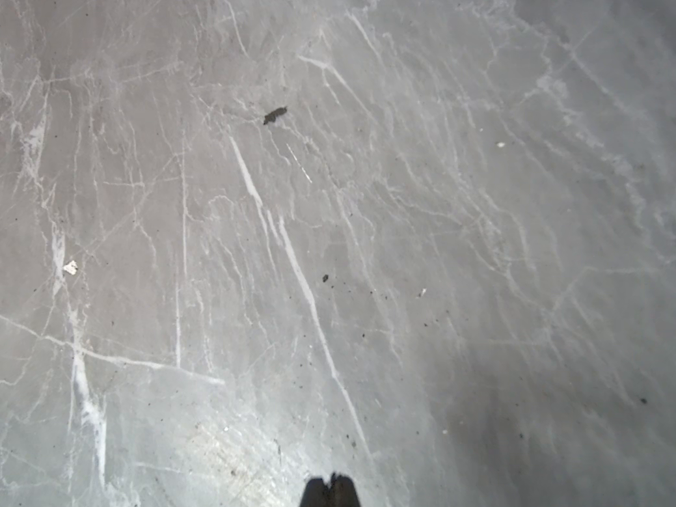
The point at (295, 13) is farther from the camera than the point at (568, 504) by 5.6 cm.
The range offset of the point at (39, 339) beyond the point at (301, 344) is 3.5 cm.
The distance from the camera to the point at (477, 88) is 15.2 cm.
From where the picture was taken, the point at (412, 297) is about 14.6 cm away.
